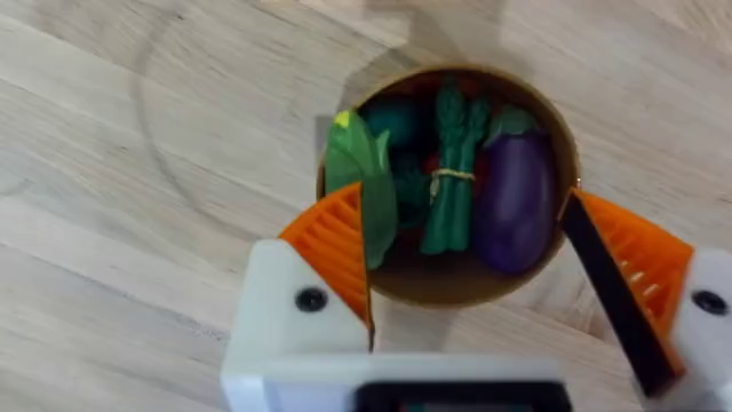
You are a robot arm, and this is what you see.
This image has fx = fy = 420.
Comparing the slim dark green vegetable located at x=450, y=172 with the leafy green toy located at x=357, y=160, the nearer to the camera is the leafy green toy.
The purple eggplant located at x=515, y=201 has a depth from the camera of 9.1 in.
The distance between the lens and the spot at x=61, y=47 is 12.5 in.
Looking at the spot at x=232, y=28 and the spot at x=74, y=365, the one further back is the spot at x=74, y=365.
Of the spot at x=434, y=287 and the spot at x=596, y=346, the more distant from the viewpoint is the spot at x=596, y=346.
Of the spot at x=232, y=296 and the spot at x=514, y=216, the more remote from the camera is the spot at x=232, y=296.
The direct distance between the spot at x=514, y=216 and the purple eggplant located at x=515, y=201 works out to 0.3 in.
